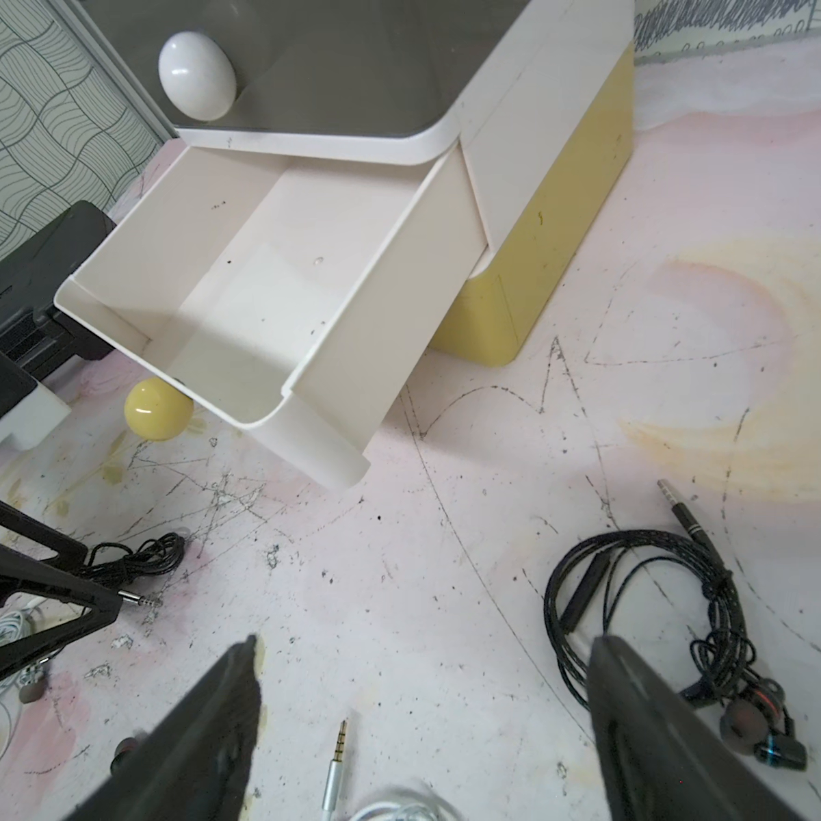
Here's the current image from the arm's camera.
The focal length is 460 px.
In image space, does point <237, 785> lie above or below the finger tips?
Below.

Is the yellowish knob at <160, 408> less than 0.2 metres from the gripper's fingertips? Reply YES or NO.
YES.

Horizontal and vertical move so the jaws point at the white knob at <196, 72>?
Left 0.090 metres / up 0.115 metres.

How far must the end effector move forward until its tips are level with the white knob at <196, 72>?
~0.152 metres.

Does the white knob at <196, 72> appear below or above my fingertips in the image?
Above.

